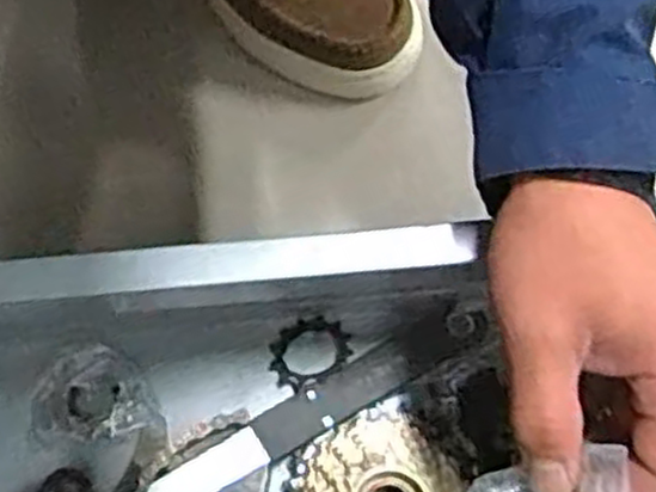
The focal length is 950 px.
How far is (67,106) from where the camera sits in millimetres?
638

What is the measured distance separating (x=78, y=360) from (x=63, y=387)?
18 mm

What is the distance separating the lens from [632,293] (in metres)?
0.351

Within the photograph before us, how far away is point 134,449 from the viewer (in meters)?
0.526

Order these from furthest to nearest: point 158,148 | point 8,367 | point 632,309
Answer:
1. point 158,148
2. point 8,367
3. point 632,309

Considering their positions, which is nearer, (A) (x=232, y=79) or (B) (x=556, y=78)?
(B) (x=556, y=78)

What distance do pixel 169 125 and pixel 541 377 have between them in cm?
35.9

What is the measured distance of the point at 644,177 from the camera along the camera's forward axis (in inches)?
14.98

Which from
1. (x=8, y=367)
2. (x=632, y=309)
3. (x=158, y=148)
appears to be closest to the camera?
(x=632, y=309)

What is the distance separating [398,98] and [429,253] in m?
0.222

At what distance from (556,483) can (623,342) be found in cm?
6.2

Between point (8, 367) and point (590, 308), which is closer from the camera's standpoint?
point (590, 308)

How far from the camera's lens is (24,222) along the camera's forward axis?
0.609 m

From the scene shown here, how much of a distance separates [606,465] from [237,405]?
0.787 feet

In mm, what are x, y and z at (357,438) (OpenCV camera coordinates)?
(15, 104, 514)

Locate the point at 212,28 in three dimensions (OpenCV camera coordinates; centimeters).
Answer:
(-8.0, -15.0, 64.5)

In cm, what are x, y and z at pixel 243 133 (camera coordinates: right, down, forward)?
(-5.8, -7.6, 63.0)

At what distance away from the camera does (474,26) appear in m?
0.395

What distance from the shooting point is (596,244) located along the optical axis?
35.7 centimetres

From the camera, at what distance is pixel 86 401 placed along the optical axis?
53.7 cm

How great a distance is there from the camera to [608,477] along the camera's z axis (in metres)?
0.355

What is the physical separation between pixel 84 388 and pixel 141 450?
0.051 m

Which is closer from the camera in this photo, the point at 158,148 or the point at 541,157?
the point at 541,157
